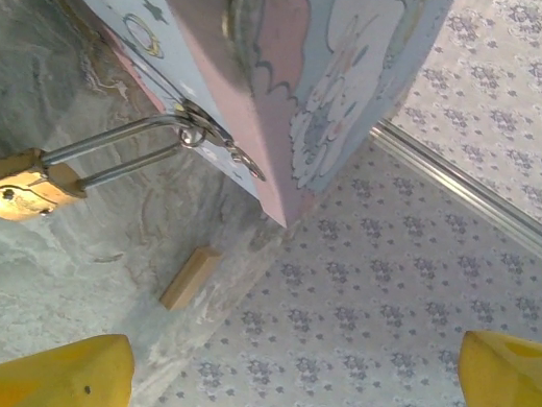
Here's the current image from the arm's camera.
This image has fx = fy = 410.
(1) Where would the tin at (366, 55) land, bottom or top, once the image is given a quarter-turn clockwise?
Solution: bottom
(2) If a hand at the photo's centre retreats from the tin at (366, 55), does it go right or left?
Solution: left
